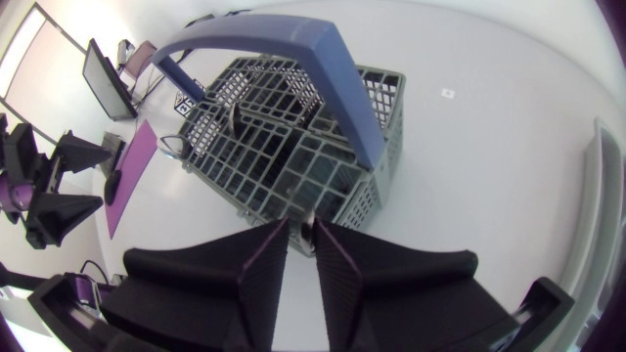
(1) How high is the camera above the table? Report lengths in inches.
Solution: 9.6 in.
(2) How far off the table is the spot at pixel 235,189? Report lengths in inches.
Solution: 4.6 in.
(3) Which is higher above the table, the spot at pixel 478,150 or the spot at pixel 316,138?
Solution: The spot at pixel 316,138.
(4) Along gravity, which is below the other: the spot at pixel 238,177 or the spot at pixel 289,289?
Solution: The spot at pixel 289,289.
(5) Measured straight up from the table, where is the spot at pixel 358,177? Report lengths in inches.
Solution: 4.7 in.
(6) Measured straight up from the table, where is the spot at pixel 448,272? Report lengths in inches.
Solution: 7.4 in.
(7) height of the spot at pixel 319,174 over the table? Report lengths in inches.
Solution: 4.6 in.
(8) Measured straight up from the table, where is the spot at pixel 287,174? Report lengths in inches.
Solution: 4.7 in.
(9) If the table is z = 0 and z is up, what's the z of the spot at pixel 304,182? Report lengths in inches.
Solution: 4.8 in.
